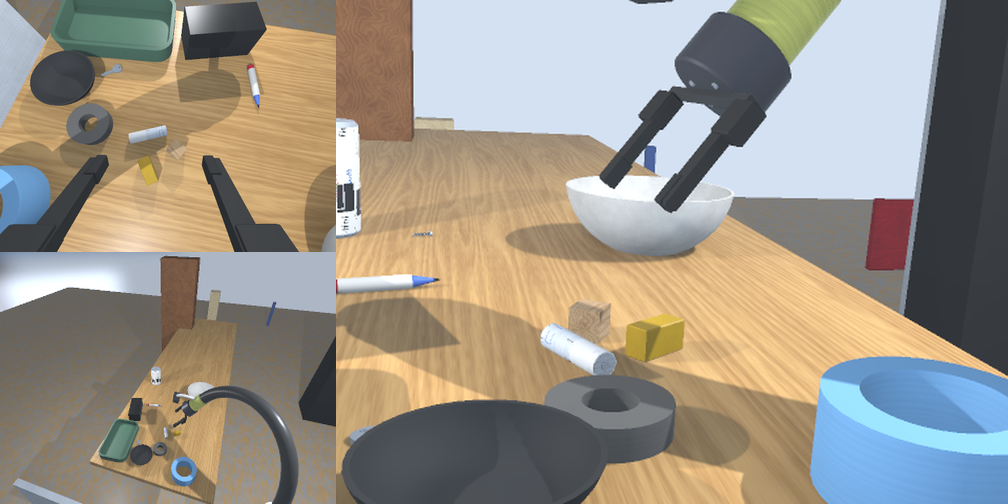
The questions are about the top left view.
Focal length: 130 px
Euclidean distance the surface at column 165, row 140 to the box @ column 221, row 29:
21.6 cm
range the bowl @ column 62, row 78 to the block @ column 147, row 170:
24.9 cm
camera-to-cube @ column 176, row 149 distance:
21.3 cm
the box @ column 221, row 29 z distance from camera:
23.1 cm
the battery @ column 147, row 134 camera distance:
22.5 cm
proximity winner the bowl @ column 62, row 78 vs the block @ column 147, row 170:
the block
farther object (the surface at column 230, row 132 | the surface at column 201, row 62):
the surface at column 201, row 62
